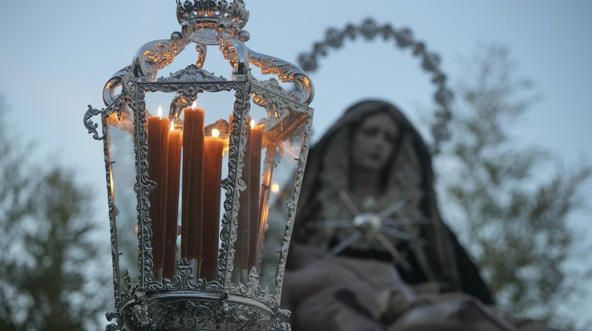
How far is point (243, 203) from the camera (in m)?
4.533
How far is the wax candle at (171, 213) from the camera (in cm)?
450.2
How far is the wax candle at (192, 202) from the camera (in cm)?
448.7
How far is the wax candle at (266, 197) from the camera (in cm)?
465.1
